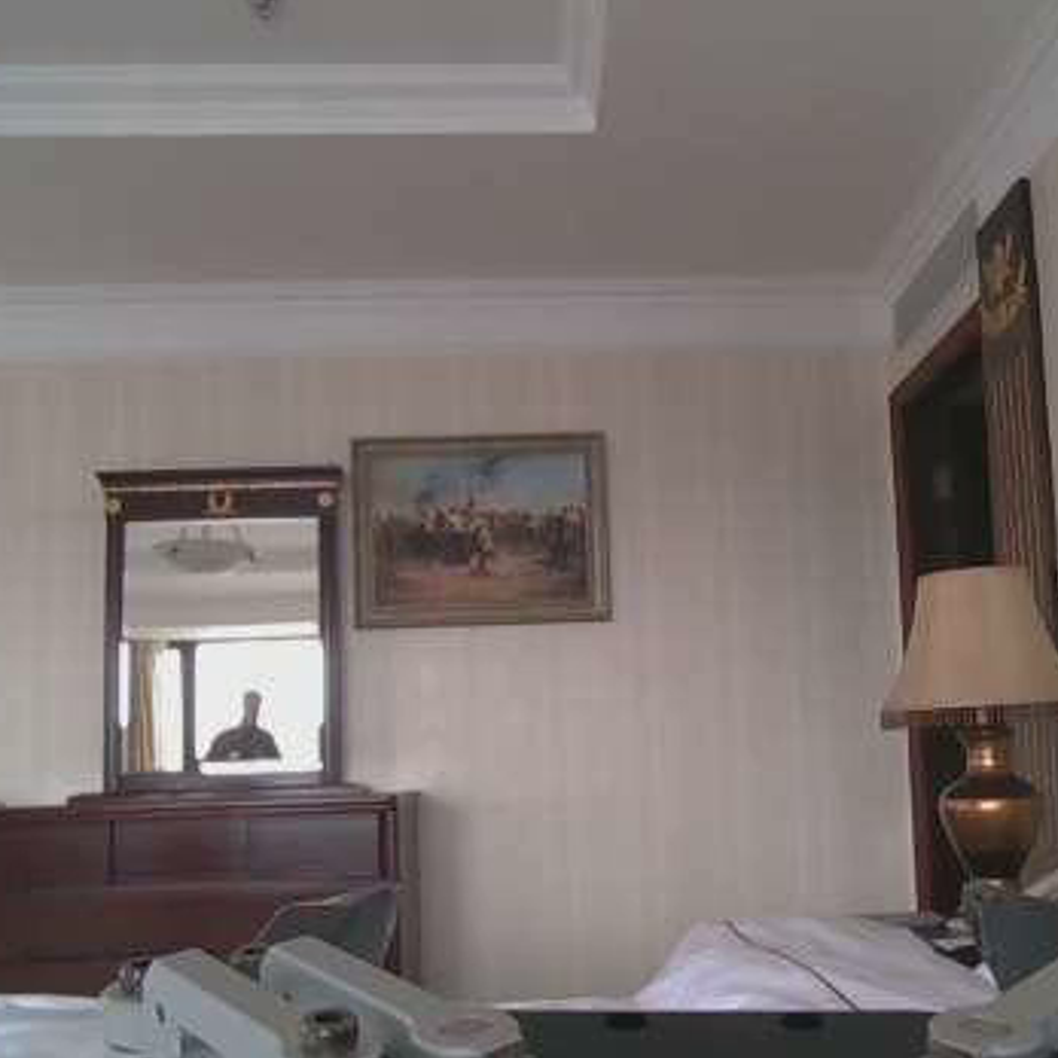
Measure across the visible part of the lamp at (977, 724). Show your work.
Actual size ≈ 58.4 cm
Edges: (946, 834), (1023, 568)
Size in pixels = √((1023 - 946)² + (834 - 568)²) = 277 px
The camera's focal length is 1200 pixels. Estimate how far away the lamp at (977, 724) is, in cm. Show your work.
Distance = focal length · actual size / size in pixels = 1200 · 58.4 / 277 = 253.0 cm
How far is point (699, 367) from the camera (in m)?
3.916
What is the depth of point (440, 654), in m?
3.758
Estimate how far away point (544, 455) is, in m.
3.839
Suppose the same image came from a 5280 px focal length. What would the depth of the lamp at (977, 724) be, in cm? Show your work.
Distance = focal length · actual size / size in pixels = 5280 · 58.4 / 277 = 1113.2 cm
